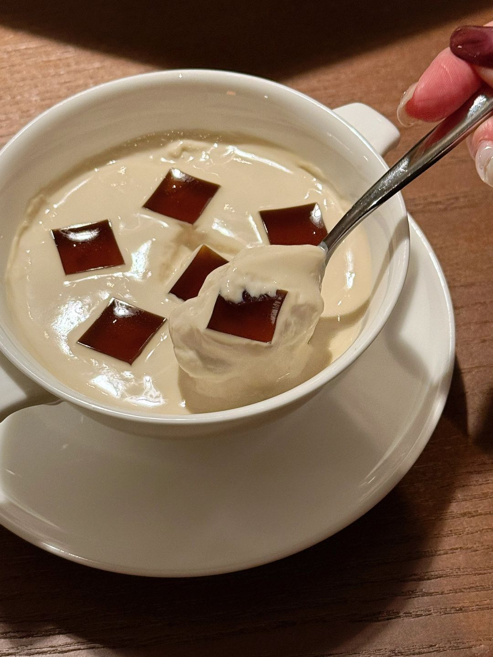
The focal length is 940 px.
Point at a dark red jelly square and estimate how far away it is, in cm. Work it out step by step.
Location: (122, 331)
Edge pixels: (79, 343), (165, 319)
Apparent size = √((165 - 79)² + (343 - 319)²) = 89 px
Physical size ≈ 2.2 cm
Distance = focal length · physical size / apparent size = 940 · 2.2 / 89 = 23.2 cm
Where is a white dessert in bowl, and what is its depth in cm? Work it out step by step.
Location: (165, 261)
Edge pixels: (5, 276), (370, 274)
Apparent size = √((370 - 5)² + (276 - 274)²) = 365 px
Physical size ≈ 9.4 cm
Distance = focal length · physical size / apparent size = 940 · 9.4 / 365 = 24.2 cm
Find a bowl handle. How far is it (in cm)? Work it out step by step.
Location: (370, 126)
Edge pixels: (343, 105), (395, 145)
Apparent size = √((395 - 343)² + (145 - 105)²) = 66 px
Physical size ≈ 1.7 cm
Distance = focal length · physical size / apparent size = 940 · 1.7 / 66 = 24.2 cm
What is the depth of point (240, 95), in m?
0.25
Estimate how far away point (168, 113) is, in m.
0.26
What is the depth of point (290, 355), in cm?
21.9
